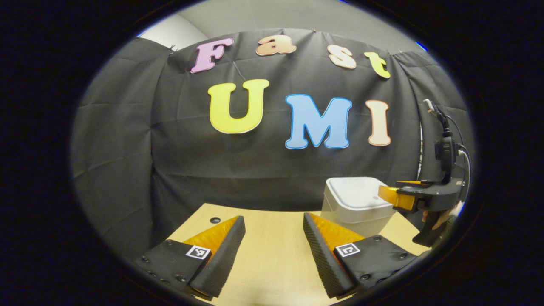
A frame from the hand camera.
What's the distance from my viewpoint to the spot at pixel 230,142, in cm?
About 69.2 cm
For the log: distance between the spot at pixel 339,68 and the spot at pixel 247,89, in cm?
About 61.0 cm
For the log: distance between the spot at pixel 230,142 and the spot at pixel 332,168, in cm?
About 57.4 cm
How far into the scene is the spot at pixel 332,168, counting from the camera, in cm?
About 70.2 cm
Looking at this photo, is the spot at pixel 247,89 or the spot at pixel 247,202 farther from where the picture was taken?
The spot at pixel 247,202
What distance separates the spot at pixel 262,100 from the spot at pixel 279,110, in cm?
About 10.7 cm
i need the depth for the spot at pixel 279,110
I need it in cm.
About 66.6 cm
